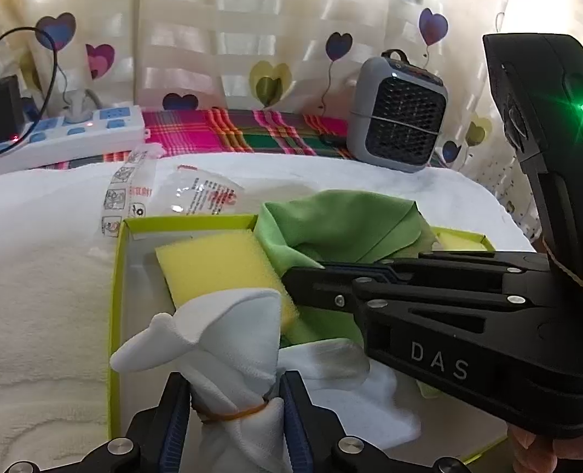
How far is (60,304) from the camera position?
0.487 feet

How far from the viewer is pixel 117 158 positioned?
0.963 feet

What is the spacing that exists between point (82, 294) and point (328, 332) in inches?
5.25

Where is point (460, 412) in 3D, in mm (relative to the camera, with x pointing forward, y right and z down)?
(163, 105, 96)

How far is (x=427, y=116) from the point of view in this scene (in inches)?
14.46

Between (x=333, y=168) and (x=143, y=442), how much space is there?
1.072 ft

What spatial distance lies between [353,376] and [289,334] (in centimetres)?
3.5

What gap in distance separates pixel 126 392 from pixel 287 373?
0.07m

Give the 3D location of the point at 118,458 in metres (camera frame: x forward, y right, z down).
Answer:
(0.056, -0.037, 0.049)

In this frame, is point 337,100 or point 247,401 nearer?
point 247,401

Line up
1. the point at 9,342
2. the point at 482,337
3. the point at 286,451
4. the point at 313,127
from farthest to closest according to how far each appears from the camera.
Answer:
the point at 313,127 → the point at 9,342 → the point at 286,451 → the point at 482,337

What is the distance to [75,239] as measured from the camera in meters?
0.18

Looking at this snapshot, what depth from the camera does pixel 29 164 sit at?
250mm

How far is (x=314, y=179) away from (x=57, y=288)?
243mm

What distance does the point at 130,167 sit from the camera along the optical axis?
0.650 ft

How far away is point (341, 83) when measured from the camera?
457 mm

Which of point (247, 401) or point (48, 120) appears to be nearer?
point (247, 401)

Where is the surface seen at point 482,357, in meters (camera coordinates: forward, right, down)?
(0.070, 0.048, 0.027)

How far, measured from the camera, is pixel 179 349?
86 millimetres

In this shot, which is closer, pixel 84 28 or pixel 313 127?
pixel 84 28

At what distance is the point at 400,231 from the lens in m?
0.19

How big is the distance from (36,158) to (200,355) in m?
0.29

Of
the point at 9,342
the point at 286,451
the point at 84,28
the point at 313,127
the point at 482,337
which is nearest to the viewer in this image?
the point at 482,337
